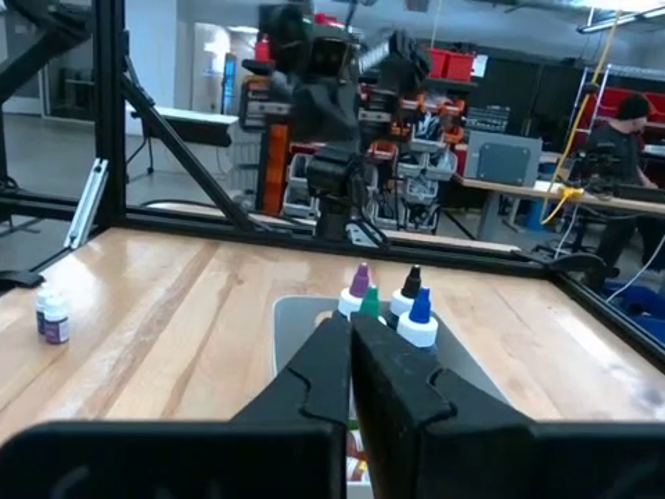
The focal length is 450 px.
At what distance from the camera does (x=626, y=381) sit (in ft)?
1.583

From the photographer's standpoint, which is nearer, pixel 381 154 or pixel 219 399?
pixel 219 399

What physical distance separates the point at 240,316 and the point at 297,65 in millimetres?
288

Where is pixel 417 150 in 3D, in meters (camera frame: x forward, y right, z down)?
(2.219, 0.411, -0.484)

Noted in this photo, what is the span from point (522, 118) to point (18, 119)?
16.352 feet

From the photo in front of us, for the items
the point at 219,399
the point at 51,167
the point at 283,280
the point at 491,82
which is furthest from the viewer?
the point at 491,82

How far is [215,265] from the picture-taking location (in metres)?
0.618

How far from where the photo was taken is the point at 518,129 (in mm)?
3999

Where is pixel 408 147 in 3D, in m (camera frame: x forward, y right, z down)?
(2.214, 0.363, -0.497)

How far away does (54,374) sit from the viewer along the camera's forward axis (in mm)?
354

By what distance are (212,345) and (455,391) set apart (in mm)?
394

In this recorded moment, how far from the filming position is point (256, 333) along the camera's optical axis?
0.464 metres

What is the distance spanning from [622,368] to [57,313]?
1.925 feet

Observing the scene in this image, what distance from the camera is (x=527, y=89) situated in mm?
3944

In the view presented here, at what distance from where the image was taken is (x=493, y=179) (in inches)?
90.03

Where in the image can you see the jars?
(370,302)

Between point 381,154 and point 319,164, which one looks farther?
point 381,154

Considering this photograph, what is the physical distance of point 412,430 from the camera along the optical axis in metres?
0.061
